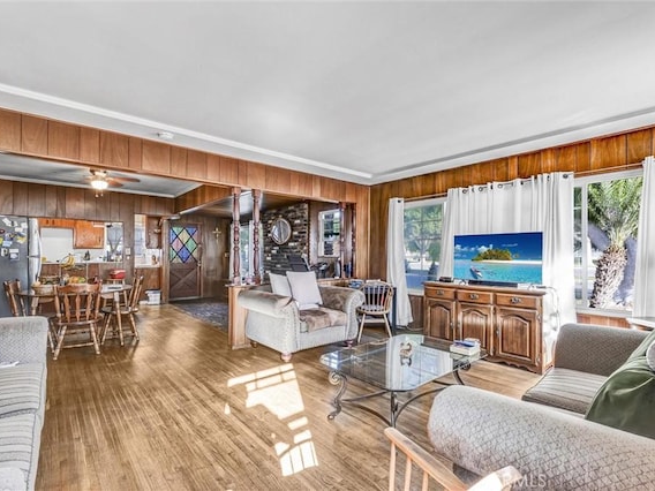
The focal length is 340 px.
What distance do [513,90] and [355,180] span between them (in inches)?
125

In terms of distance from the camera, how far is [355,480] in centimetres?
181

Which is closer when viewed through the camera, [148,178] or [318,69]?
[318,69]

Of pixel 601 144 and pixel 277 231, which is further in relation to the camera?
pixel 277 231

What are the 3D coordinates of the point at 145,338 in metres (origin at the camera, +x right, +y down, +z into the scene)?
(-2.52, 1.29, 4.73)

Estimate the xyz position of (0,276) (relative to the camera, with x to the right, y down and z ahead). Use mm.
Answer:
(-4841, 452, 5019)

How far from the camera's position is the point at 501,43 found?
2027 millimetres

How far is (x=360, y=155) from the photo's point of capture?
4.38 meters

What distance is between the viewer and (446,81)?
2.48m

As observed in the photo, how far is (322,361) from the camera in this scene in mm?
2658

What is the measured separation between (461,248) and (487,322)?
39.5 inches

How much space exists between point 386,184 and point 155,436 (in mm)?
4701

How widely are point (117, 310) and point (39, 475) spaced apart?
291 cm

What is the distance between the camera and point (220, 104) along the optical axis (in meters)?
2.84

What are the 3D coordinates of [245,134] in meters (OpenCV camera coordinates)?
(-0.86, -1.15, 3.54)

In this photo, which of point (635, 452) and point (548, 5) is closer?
point (635, 452)

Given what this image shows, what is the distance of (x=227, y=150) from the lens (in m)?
3.97

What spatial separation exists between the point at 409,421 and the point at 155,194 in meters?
7.01

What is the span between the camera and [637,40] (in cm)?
202

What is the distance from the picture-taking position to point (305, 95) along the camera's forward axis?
2.68 m

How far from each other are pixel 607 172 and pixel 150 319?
22.2 feet

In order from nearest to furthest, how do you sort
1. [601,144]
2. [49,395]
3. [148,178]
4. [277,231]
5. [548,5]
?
[548,5] < [49,395] < [601,144] < [148,178] < [277,231]

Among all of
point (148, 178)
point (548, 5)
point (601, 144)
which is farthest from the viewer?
point (148, 178)
